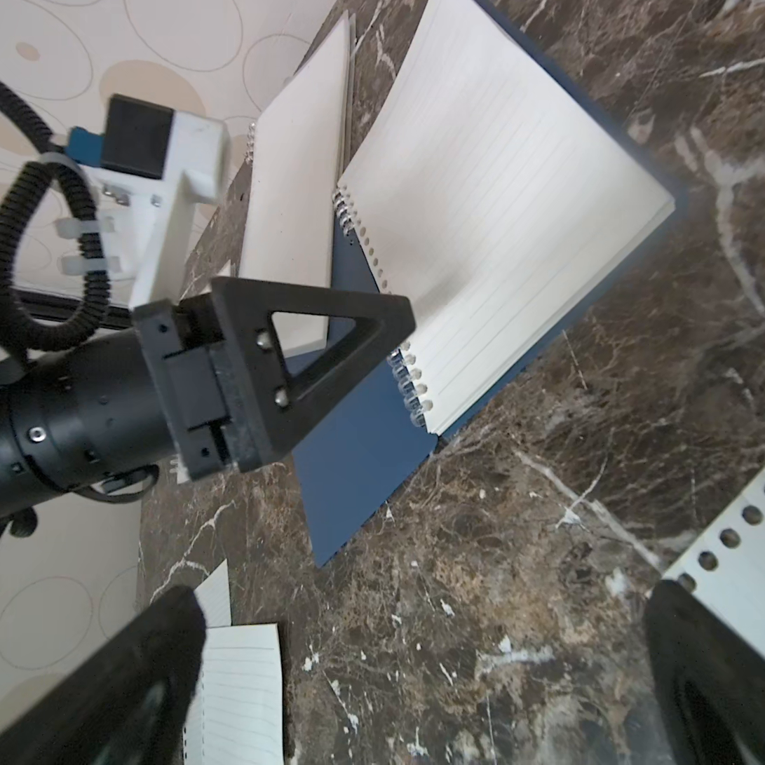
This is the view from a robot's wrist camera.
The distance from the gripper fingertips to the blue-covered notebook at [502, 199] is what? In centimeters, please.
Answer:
~18.8 cm
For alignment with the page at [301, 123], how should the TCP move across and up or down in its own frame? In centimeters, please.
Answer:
left by 11.3 cm, then up by 6.2 cm
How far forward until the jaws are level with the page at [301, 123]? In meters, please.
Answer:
~0.400 m
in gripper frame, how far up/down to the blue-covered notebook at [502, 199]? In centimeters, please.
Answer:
up by 4.1 cm
